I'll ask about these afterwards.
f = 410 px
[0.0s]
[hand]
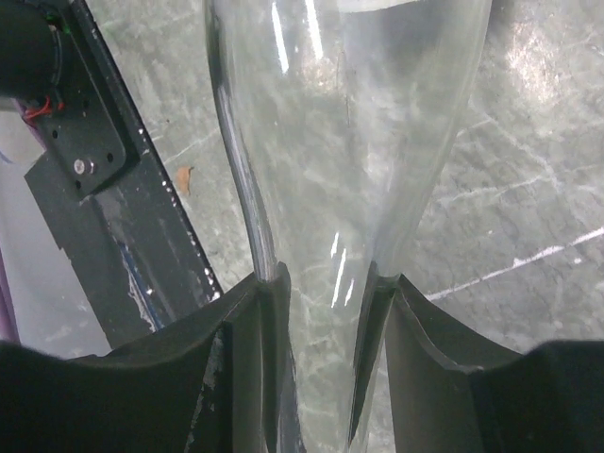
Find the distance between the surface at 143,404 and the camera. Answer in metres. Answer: Around 0.06 m
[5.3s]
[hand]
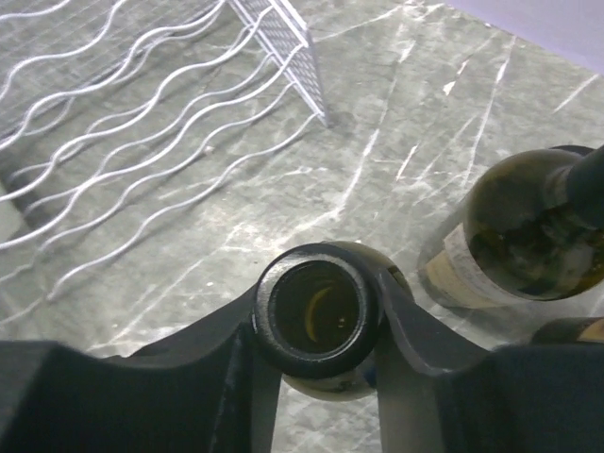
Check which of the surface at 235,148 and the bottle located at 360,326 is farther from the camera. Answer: The surface at 235,148
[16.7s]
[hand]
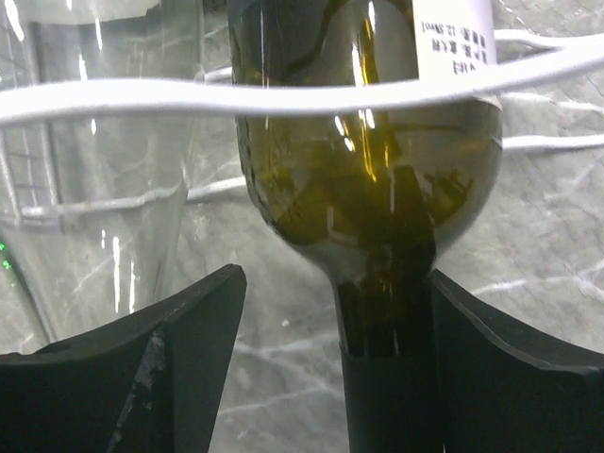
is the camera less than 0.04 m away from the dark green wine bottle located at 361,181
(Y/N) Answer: N
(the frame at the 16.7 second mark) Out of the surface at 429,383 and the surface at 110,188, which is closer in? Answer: The surface at 429,383
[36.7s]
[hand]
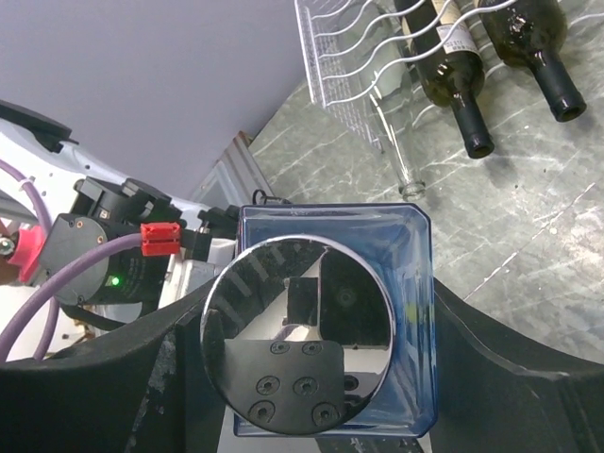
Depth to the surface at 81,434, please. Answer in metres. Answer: Around 0.06 m
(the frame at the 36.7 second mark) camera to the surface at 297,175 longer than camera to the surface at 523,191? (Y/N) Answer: Y
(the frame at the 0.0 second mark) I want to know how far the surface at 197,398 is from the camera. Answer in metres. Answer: Around 0.08 m
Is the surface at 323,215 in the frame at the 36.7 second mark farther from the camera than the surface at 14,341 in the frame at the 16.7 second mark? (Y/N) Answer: N
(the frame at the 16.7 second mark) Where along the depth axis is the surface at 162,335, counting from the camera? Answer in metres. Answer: Around 0.09 m
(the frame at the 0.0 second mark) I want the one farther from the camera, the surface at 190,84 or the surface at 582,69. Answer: The surface at 190,84
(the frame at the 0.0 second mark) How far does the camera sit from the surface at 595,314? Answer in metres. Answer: Around 0.17 m
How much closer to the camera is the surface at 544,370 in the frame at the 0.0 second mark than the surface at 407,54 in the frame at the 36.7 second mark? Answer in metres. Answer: 0.51 m
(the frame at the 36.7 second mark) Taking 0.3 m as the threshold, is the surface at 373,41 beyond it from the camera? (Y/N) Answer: Y
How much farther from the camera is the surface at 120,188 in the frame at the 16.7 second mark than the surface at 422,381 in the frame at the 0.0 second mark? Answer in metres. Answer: 0.10 m
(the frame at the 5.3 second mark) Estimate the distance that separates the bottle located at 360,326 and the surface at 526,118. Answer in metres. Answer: Around 0.38 m
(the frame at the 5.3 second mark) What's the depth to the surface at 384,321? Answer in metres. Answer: Around 0.10 m
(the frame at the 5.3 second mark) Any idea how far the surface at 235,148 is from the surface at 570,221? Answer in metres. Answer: Around 0.33 m
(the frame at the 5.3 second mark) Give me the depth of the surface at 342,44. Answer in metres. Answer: Around 0.43 m
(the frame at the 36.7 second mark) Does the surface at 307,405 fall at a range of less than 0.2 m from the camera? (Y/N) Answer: Y
